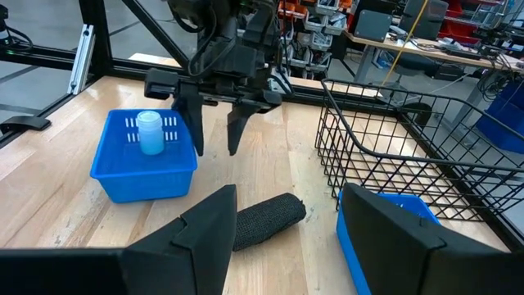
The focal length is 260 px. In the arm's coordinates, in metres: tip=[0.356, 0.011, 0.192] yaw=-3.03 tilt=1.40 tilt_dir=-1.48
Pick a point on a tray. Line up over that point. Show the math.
Tray: at (123, 180)
Spot straight below the gripper: below the picture
Offset right in the picture ≈ -0.151 m
Offset up in the picture ≈ 0.149 m
Picture right, in the arm's axes = (cos(yaw), sin(yaw)) = (cos(-3.03), sin(-3.03)) = (-0.994, -0.111)
Picture up, in the arm's axes = (-sin(yaw), cos(yaw)) = (0.111, -0.994)
Move = offset right × picture right + offset up × picture up = -0.151 × (-0.994, -0.111) + 0.149 × (0.111, -0.994) = (0.167, -0.131) m
New position = tip + move = (0.356, 0.011) + (0.167, -0.131) = (0.523, -0.120) m
Distance to move = √(0.167² + (-0.131)²) = 0.212 m
Lined up before moving (within 0.02 m)? 0.212 ≥ 0.02, so no
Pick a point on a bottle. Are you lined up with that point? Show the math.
Bottle: at (149, 133)
Spot straight below the gripper: below the picture
Offset right in the picture ≈ -0.162 m
Offset up in the picture ≈ 0.257 m
Picture right, in the arm's axes = (cos(yaw), sin(yaw)) = (cos(-3.03), sin(-3.03)) = (-0.994, -0.111)
Picture up, in the arm's axes = (-sin(yaw), cos(yaw)) = (0.111, -0.994)
Move = offset right × picture right + offset up × picture up = -0.162 × (-0.994, -0.111) + 0.257 × (0.111, -0.994) = (0.190, -0.237) m
New position = tip + move = (0.356, 0.011) + (0.190, -0.237) = (0.546, -0.226) m
Distance to move = √(0.190² + (-0.237)²) = 0.304 m
Lined up (within 0.02 m)? 0.304 ≥ 0.02, so no
